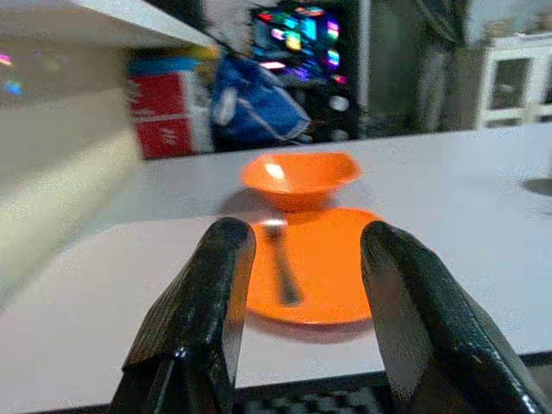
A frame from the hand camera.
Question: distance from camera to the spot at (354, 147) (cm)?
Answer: 86.6

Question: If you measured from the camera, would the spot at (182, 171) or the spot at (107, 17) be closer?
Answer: spot at (107, 17)

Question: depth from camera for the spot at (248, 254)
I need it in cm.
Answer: 9.3

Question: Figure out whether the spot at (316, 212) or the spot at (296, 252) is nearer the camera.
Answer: spot at (296, 252)

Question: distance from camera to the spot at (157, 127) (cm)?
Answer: 91.8

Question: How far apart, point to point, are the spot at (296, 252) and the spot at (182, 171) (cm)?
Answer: 47.6

